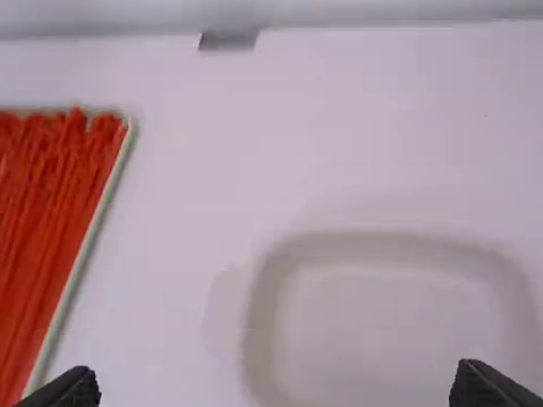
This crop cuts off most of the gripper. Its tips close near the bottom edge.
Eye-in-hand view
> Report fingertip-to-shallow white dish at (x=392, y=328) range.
~235 mm
